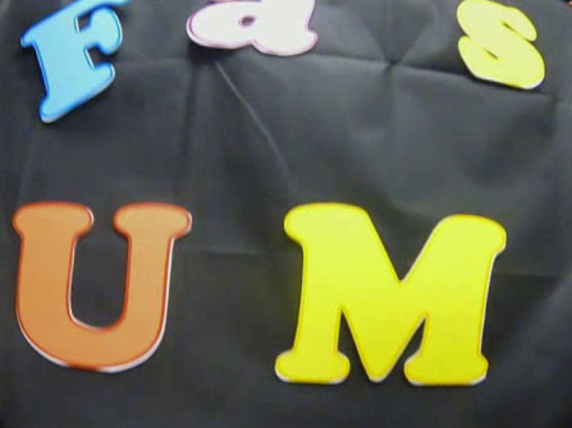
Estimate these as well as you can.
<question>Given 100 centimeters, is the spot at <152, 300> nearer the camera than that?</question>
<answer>yep</answer>
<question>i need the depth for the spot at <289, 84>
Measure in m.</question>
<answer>It's 0.620 meters away.</answer>
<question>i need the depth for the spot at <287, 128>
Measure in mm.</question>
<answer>604 millimeters from the camera.</answer>
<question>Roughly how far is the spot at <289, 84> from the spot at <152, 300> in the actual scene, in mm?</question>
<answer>~427 millimeters</answer>
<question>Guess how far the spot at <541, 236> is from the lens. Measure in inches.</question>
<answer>About 21.9 inches from the camera.</answer>
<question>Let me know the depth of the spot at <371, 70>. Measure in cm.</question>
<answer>Maybe 63.8 centimeters.</answer>
